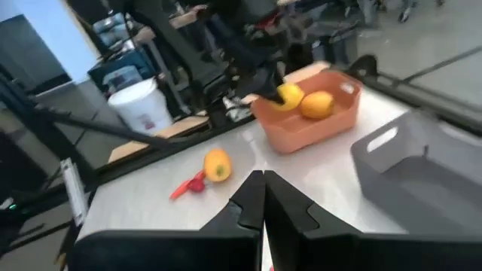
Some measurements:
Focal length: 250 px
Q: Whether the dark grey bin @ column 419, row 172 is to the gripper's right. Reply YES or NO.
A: YES.
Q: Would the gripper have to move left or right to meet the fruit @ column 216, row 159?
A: The answer is left.
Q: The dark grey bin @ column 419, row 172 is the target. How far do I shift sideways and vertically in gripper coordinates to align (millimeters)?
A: The alignment correction needed for the dark grey bin @ column 419, row 172 in the gripper frame is 256 mm right and 123 mm down.
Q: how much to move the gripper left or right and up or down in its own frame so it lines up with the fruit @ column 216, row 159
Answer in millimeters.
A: To center the fruit @ column 216, row 159 on the tool axis, the gripper moves 59 mm left and 152 mm down.
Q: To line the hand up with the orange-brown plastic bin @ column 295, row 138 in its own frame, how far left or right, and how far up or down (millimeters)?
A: The gripper should go 92 mm right and 113 mm down.
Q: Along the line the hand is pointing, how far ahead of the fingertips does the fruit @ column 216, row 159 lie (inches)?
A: The fruit @ column 216, row 159: 13.2 in.
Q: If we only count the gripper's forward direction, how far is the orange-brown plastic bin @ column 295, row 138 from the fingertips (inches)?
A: About 13.5 in.
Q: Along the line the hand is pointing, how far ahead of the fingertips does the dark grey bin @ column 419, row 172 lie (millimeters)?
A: Approx. 227 mm.
